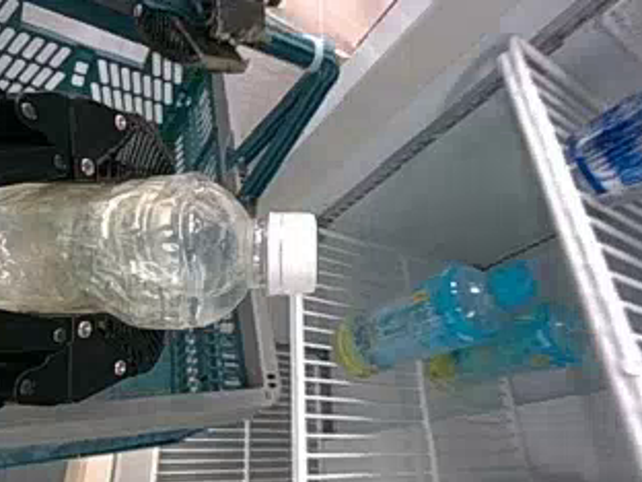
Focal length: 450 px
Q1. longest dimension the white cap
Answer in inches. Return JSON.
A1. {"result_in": 1.1}

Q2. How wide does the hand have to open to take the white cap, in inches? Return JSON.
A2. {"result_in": 0.7}

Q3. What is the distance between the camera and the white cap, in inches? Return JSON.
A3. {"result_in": 6.2}

